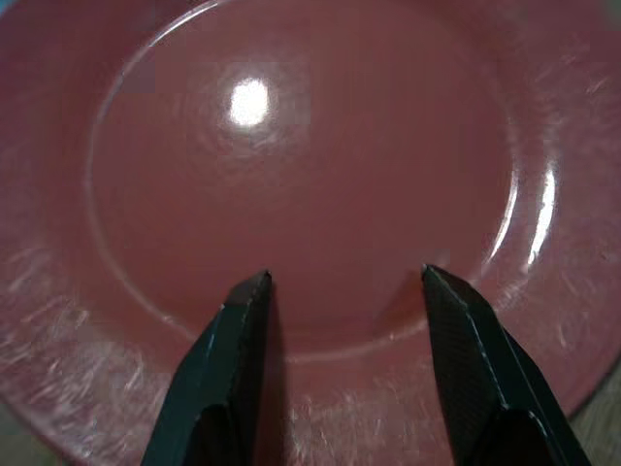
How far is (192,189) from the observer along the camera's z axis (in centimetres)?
12.1

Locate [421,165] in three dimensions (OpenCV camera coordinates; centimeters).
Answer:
(3.3, -2.1, 12.2)

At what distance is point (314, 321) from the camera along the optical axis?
11.0cm

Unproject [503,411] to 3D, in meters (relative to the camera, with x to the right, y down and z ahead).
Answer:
(0.032, 0.030, 0.066)

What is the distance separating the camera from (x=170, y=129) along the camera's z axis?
12.9 cm

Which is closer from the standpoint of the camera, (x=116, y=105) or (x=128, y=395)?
(x=128, y=395)

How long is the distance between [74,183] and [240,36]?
0.246ft

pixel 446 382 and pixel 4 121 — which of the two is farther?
pixel 4 121

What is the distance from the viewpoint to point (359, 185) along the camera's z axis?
4.72 inches

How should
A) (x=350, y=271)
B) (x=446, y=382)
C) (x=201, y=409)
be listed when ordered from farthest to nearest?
(x=350, y=271)
(x=446, y=382)
(x=201, y=409)

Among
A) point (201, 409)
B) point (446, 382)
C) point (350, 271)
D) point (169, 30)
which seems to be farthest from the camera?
point (169, 30)

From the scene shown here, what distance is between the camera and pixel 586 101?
0.401ft

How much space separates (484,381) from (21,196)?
0.136 meters

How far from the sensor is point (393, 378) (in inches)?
3.96

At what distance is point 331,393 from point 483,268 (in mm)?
55

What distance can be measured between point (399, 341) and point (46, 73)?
0.473 feet

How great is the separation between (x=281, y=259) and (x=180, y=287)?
1.20 inches

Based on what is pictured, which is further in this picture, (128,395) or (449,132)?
(449,132)

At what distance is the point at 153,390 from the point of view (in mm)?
99

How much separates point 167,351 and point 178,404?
0.042m

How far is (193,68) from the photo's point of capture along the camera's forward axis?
0.136 meters

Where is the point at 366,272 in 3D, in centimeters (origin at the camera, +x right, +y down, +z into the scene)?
(1.5, 1.1, 11.2)

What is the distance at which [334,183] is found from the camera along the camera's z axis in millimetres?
120
